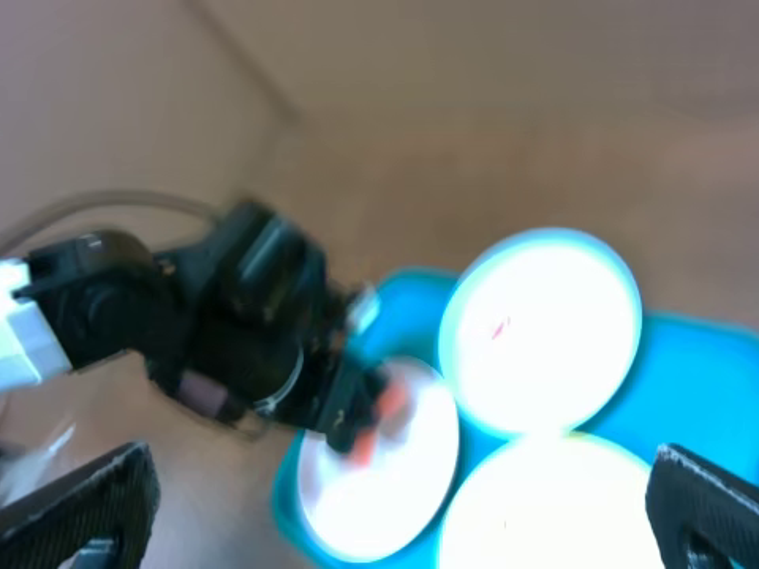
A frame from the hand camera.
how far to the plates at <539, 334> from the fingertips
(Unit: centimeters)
roughly 39.1 centimeters
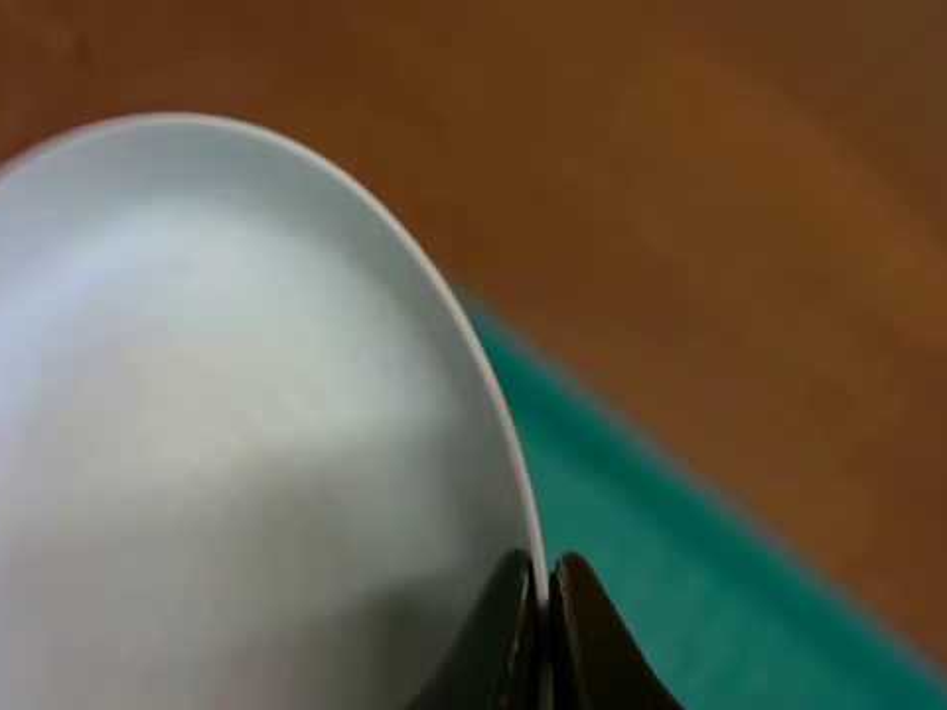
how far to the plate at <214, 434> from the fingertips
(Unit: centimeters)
roughly 7.8 centimeters
